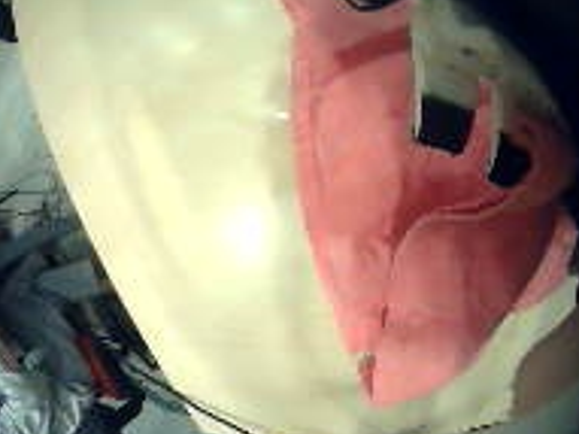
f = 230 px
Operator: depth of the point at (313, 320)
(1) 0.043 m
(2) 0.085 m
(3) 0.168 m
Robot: (3)
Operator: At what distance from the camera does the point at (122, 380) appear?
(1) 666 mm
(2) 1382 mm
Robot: (1)
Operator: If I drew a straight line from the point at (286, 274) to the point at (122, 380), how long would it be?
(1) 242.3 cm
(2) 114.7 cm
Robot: (2)
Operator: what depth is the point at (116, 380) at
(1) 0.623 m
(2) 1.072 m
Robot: (1)
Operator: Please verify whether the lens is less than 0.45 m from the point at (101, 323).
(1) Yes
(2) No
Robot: (2)
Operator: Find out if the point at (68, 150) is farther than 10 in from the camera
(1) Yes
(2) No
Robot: (2)
